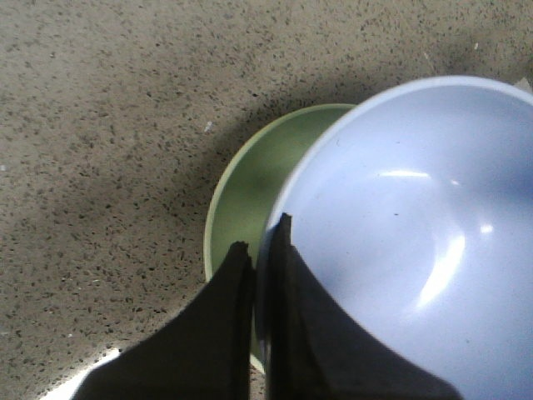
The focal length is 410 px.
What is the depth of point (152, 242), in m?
0.220
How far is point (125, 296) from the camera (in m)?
0.214
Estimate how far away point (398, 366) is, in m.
0.066
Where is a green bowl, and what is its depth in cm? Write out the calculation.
Pixel: (251, 183)
Opposite edges: (205, 273), (308, 107)
Span in the image = √((308 - 205)² + (273 - 107)²) = 195 px
True span ≈ 8.8 cm
Depth = focal length · true span / span in the image = 410 · 8.8 / 195 = 18.5 cm
